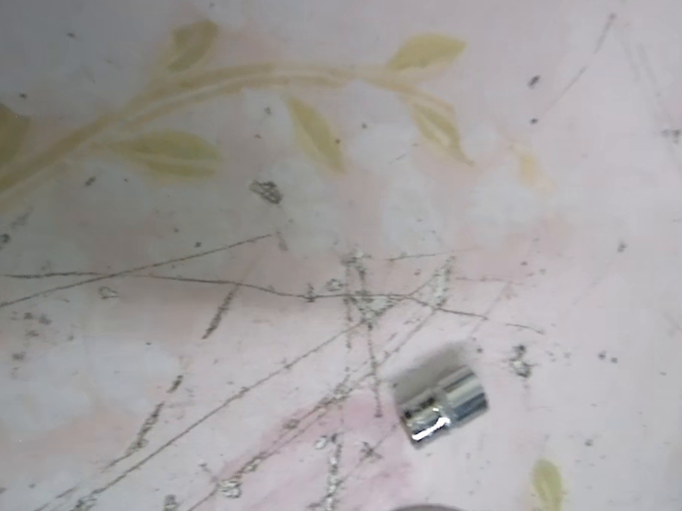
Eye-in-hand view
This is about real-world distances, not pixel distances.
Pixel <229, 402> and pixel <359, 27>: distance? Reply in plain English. Pixel <359, 27> lies at a distance from pixel <229, 402> of about 4.8 in.
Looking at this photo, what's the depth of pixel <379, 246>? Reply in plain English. From the lens, pixel <379, 246> is about 7.0 in away.
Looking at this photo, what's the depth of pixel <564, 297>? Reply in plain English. Measured from the camera, pixel <564, 297> is 7.5 in away.
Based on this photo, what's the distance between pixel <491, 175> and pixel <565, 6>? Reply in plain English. The actual distance between pixel <491, 175> and pixel <565, 6> is close to 2.7 in.
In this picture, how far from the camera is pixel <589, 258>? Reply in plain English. The distance from the camera to pixel <589, 258> is 7.6 in.
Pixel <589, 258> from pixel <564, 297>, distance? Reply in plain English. The distance separating pixel <589, 258> and pixel <564, 297> is roughly 0.7 in.
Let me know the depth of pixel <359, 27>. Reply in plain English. The camera sees pixel <359, 27> at a depth of 6.8 in.
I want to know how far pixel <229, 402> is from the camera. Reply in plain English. Pixel <229, 402> appears at a camera distance of 6.7 in.
